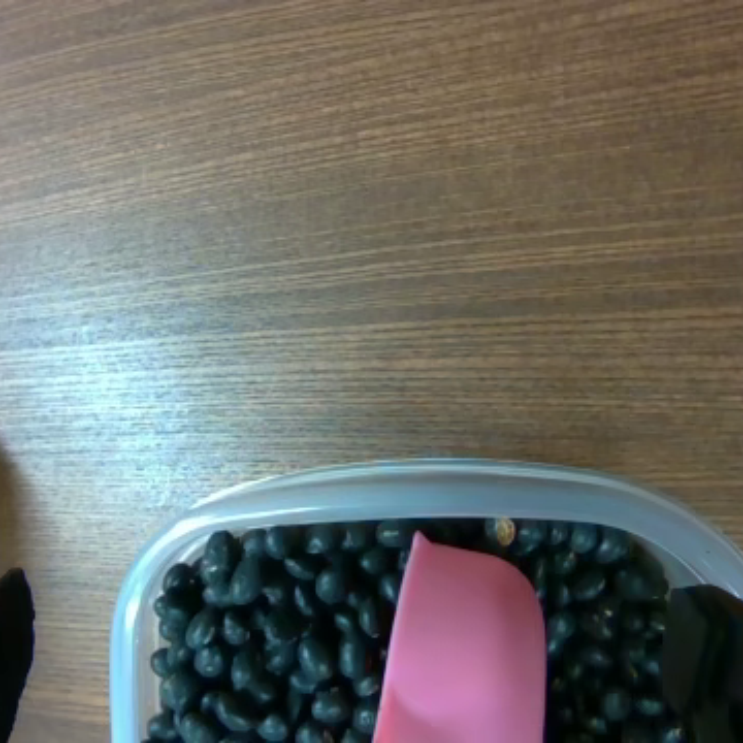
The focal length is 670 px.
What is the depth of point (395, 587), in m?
0.17
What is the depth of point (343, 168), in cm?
24.7
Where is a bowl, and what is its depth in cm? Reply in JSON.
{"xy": [422, 488], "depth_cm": 15.6}
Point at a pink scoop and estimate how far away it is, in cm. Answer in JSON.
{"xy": [463, 677], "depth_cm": 14.2}
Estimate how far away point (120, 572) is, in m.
0.27
